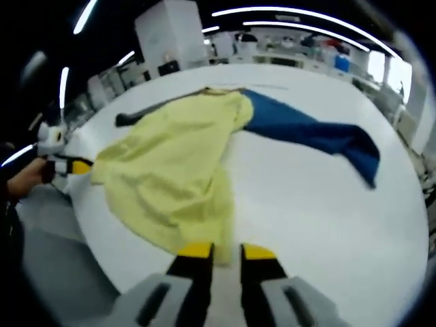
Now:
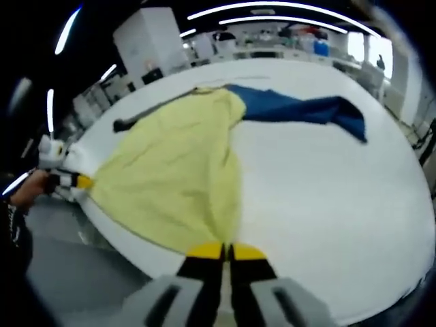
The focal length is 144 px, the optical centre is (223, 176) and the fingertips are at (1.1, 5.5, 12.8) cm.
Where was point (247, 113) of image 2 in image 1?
[251, 123]
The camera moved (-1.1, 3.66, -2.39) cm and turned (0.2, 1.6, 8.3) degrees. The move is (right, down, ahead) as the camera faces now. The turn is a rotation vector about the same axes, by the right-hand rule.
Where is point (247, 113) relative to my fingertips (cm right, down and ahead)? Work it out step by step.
In image 1: (251, 123)
Lens distortion: too large to triangulate
Estimated depth ~ 23.6 cm
Right of the camera ~ 4.2 cm
Down from the camera ~ -11.3 cm
Offset = (right, down, depth) - fingertips = (4.2, -11.3, 23.6) - (1.1, 5.5, 12.8) = (3.1, -16.8, 10.8) cm
Between the fingers? no
